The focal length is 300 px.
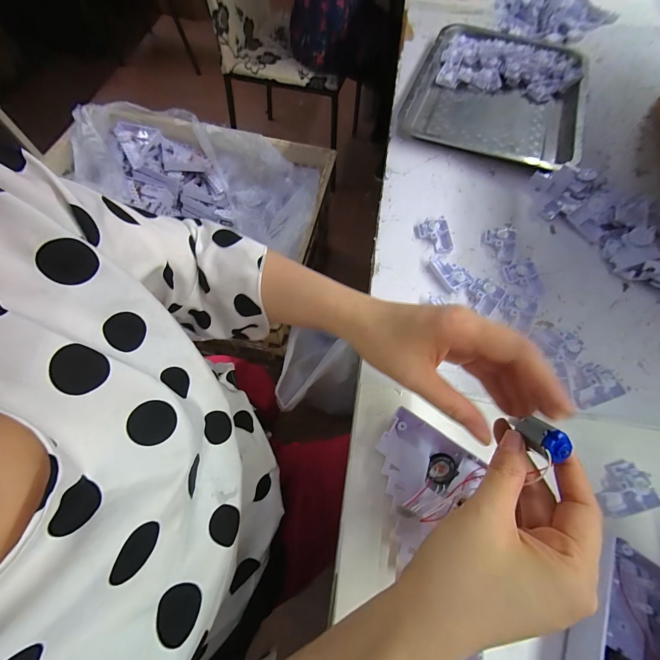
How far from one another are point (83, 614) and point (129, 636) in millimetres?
35

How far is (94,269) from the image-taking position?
0.682 feet

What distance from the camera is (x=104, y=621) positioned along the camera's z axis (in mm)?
161

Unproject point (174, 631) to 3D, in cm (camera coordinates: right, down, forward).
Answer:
(-9.6, 18.6, 18.5)

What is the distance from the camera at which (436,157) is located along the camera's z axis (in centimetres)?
43.8

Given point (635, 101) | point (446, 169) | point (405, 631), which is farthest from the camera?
point (635, 101)

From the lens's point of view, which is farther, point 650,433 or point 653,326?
point 653,326

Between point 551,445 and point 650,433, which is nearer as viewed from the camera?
point 551,445

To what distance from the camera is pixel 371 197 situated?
1.468 metres

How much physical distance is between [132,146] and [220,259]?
0.935m

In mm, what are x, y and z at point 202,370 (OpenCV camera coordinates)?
(-124, 39, 289)

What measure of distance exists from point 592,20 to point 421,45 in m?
0.351

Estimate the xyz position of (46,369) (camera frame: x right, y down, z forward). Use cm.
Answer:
(-16.2, 2.2, 17.1)

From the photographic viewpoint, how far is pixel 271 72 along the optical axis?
3.410 ft

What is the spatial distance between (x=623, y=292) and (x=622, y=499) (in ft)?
0.758

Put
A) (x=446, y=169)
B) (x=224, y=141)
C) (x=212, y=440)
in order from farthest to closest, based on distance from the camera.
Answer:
(x=224, y=141) → (x=446, y=169) → (x=212, y=440)

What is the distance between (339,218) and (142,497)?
3.946 feet

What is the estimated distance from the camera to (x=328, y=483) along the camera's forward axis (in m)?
0.450

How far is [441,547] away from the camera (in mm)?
155

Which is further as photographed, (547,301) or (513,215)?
(513,215)

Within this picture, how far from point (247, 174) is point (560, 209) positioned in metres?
0.864

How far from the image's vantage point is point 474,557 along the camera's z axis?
149 millimetres

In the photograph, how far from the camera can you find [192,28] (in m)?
1.860
